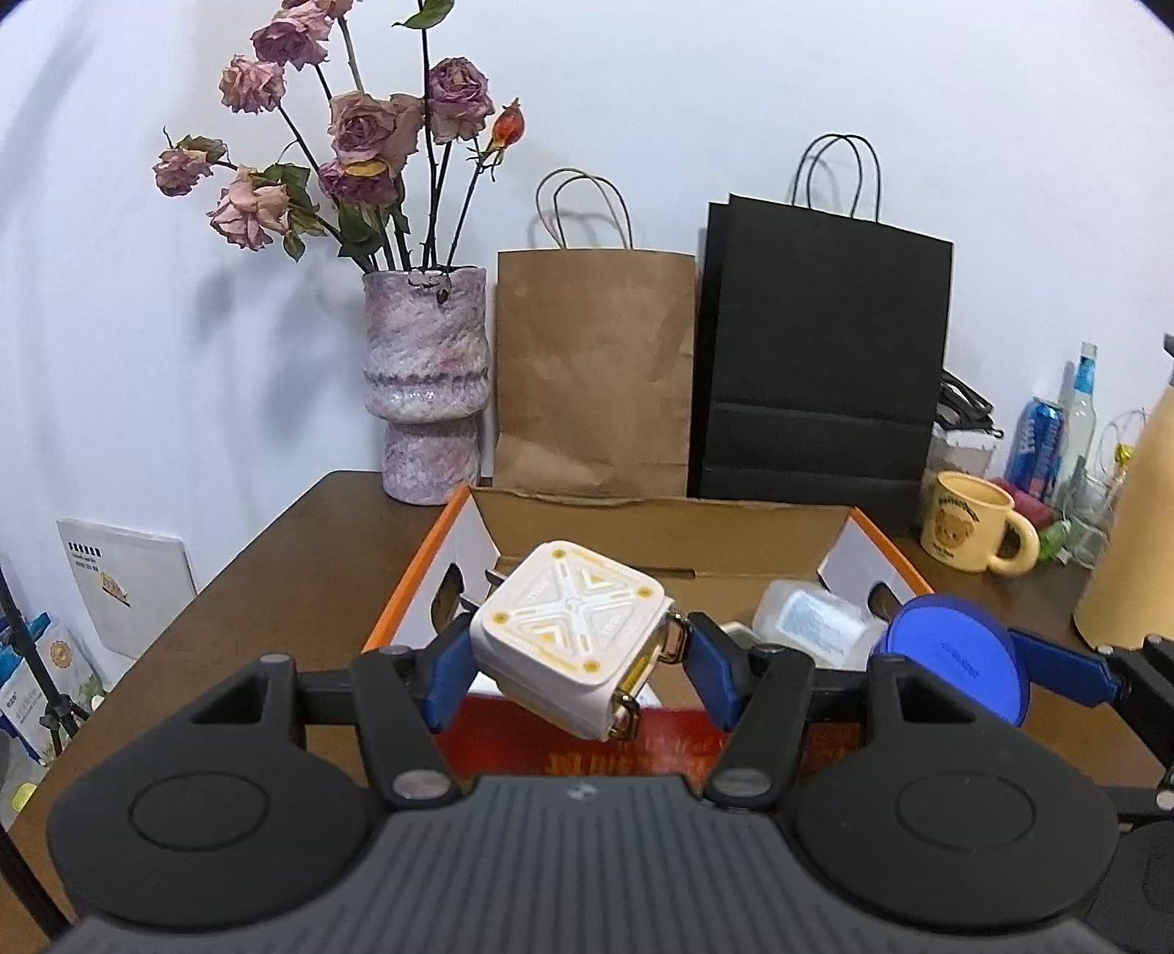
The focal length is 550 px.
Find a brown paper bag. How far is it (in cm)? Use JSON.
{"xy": [593, 326], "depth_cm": 53.8}
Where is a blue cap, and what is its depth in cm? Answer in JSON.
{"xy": [943, 634], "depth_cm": 16.1}
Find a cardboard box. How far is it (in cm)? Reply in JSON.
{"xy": [715, 555], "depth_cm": 45.3}
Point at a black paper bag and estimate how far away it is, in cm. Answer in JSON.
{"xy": [821, 323], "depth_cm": 47.8}
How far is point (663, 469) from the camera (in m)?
0.569
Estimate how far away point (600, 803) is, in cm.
5.7
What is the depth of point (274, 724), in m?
0.069
